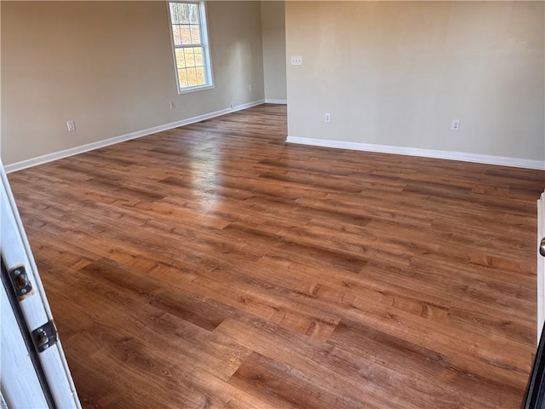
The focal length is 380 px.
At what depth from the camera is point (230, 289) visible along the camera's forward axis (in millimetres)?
2189

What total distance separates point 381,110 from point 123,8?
3.92 m

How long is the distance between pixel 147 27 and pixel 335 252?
5030mm

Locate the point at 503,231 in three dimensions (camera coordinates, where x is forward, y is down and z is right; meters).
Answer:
(2.72, 0.19, 1.67)

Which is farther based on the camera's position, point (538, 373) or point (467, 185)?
point (467, 185)

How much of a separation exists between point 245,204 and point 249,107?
5.40 m

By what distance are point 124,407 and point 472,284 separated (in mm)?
1895

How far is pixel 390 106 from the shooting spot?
177 inches

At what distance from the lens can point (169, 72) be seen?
6.29 m

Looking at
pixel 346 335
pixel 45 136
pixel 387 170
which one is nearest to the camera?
pixel 346 335

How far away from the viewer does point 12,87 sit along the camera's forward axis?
14.3 feet

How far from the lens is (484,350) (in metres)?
1.71

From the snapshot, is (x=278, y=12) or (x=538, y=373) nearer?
(x=538, y=373)

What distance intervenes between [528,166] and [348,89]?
2.14m

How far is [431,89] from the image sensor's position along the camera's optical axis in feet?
13.8

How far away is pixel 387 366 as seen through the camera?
164 cm

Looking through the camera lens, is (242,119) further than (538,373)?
Yes

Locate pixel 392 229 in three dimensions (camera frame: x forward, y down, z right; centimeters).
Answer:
(281, 19, 90)

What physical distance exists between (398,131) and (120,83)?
4009 millimetres

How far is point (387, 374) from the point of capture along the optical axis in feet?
5.27

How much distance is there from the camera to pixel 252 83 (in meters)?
8.34

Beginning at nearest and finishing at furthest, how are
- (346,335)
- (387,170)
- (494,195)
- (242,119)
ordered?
(346,335)
(494,195)
(387,170)
(242,119)

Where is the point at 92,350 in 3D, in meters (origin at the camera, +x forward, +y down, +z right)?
(1.78, 0.69, -0.85)
